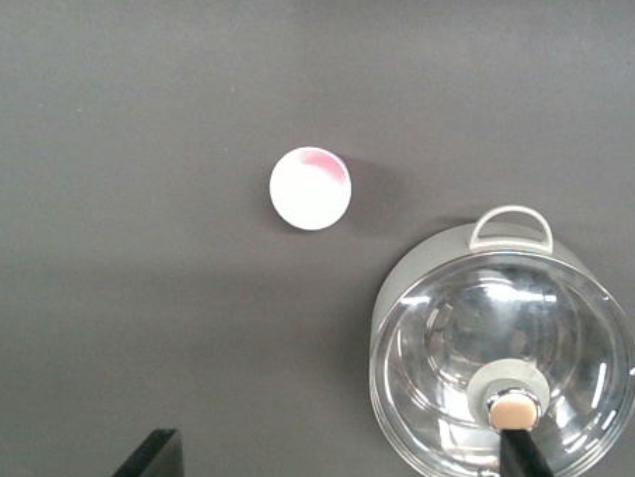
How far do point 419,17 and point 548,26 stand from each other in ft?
0.420

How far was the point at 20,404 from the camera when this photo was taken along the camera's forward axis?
0.712 m

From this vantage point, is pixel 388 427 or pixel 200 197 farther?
pixel 200 197

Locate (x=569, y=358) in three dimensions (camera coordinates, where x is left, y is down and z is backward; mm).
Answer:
(-256, 121, -527)

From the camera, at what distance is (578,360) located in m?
0.517

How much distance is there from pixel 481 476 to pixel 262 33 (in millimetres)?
487

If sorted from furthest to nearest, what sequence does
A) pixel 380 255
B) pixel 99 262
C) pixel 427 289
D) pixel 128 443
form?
pixel 128 443, pixel 99 262, pixel 380 255, pixel 427 289

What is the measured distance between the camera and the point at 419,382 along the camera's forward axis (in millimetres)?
546

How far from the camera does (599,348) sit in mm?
488

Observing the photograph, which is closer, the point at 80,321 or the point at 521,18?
the point at 521,18

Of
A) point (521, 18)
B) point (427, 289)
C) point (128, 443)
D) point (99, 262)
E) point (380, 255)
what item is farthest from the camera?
point (128, 443)

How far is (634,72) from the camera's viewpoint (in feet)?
1.708

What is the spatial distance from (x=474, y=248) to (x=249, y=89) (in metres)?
0.290

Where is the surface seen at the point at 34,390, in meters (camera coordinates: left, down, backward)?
(0.353, 0.191, -0.705)

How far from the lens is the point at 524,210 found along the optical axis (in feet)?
1.466

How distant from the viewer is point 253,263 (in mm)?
626

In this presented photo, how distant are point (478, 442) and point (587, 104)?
355 millimetres

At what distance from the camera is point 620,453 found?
607 mm

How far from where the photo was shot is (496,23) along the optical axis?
0.532 m

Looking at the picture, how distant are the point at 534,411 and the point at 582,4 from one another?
390mm

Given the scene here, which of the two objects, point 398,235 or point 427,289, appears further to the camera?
point 398,235

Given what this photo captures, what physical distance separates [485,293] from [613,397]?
15.7 centimetres

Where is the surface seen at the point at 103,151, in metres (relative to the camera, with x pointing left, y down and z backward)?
(0.234, -0.095, -0.623)
